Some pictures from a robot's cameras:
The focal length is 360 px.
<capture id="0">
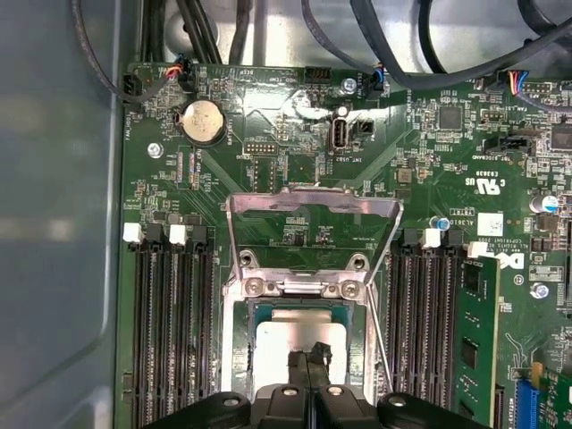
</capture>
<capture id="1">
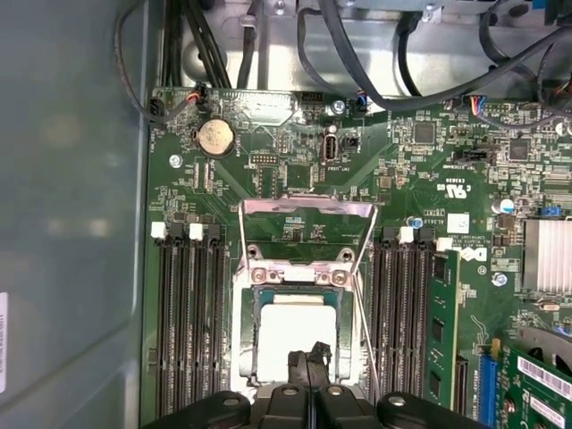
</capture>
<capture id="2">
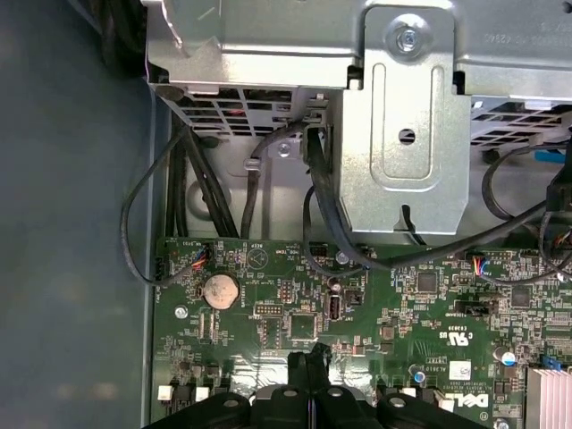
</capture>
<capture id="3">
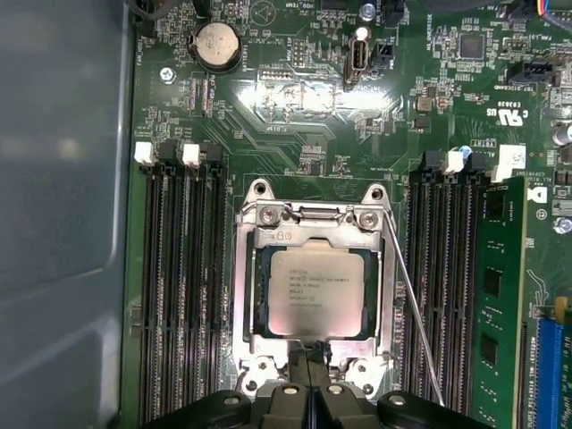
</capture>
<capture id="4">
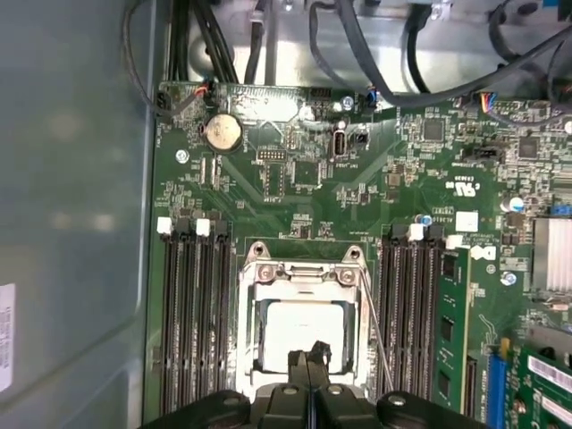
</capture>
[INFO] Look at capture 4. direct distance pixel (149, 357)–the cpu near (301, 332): 9 cm
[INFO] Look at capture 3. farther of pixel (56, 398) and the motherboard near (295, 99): the motherboard near (295, 99)
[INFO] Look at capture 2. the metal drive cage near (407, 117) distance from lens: 13 cm
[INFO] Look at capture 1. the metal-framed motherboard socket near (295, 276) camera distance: 20 cm
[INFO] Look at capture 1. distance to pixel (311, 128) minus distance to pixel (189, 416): 12 cm
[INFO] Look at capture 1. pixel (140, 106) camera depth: 18 cm
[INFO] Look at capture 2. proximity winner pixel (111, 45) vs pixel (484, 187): pixel (111, 45)
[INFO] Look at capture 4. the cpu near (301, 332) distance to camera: 20 cm
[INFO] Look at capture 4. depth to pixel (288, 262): 20 cm
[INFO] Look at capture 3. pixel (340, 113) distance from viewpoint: 17 cm
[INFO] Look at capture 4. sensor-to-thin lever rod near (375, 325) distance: 20 cm
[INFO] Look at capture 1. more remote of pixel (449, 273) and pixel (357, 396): pixel (449, 273)
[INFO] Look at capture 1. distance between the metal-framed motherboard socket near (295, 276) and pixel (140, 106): 12 cm
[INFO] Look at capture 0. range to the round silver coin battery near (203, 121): 17 cm
